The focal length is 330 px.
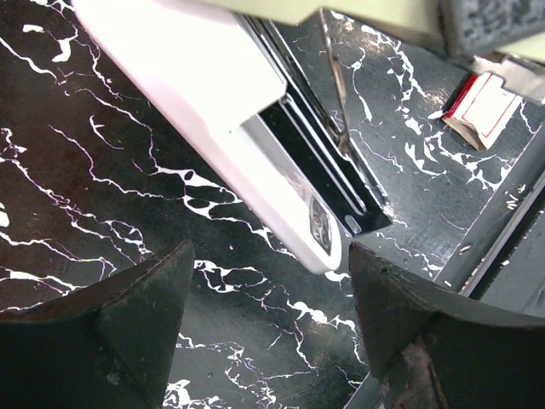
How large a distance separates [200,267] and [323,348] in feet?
0.369

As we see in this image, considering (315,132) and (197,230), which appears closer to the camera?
(315,132)

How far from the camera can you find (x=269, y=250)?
0.238m

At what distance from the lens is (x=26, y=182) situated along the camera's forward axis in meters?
0.210

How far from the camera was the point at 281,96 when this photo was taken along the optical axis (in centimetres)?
7.6

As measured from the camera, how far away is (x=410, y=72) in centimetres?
23.9

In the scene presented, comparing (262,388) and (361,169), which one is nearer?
(361,169)

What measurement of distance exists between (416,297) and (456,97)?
0.216 metres

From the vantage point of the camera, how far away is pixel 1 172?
207 mm

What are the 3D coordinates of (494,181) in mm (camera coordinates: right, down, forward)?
(173, -20, 258)

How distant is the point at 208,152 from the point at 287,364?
0.712ft

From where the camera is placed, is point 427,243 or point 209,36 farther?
point 427,243

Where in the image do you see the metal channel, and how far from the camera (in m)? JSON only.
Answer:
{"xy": [328, 170], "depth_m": 0.090}

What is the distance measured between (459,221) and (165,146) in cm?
22.6

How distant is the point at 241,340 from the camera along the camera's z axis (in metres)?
0.242

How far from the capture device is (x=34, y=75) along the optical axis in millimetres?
204

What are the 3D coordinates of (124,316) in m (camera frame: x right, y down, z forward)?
(-0.038, 0.028, 0.084)

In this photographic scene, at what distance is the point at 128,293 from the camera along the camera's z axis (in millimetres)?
88
